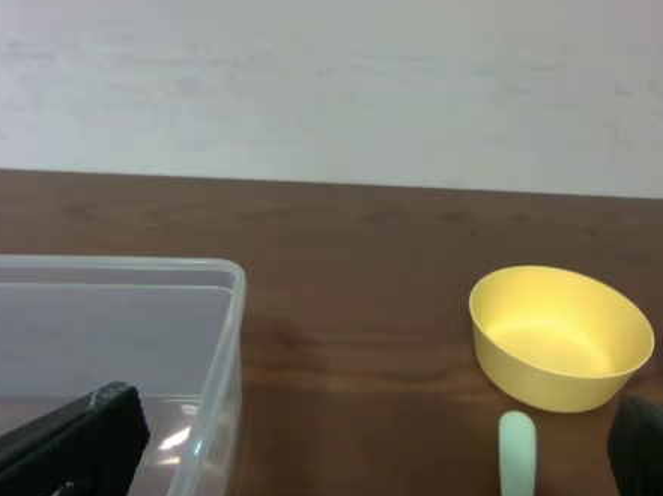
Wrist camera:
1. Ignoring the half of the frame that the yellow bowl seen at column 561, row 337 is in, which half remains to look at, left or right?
left
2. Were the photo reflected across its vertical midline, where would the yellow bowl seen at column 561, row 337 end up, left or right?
left
